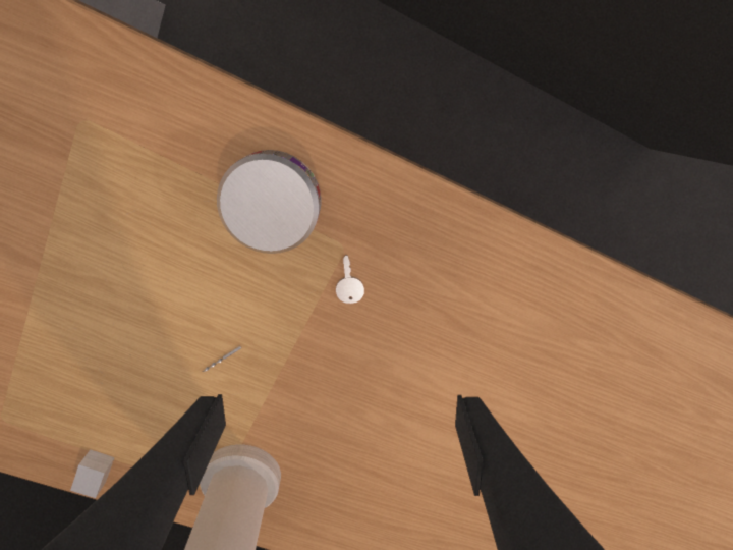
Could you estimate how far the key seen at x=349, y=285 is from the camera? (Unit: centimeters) 43.1 cm
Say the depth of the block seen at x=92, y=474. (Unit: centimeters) 49.3 cm
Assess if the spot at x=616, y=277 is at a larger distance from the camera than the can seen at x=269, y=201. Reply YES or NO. YES
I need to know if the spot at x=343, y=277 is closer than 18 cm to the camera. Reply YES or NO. NO
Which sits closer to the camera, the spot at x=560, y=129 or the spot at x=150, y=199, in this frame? The spot at x=150, y=199
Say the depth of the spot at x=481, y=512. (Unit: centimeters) 55.9 cm
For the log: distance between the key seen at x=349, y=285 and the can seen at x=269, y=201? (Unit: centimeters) 11.6 cm
